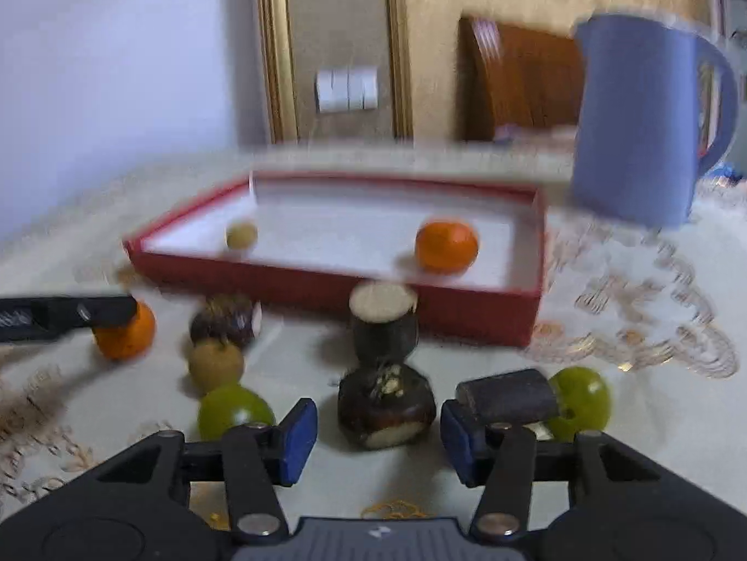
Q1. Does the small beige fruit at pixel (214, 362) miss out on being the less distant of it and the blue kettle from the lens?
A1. no

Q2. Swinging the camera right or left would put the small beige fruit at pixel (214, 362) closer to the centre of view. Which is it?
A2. left

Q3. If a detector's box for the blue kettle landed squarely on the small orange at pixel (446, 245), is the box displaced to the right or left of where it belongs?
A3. left

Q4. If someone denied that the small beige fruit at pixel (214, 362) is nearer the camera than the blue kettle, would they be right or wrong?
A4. wrong

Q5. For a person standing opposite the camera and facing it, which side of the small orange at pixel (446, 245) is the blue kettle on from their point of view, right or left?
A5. left

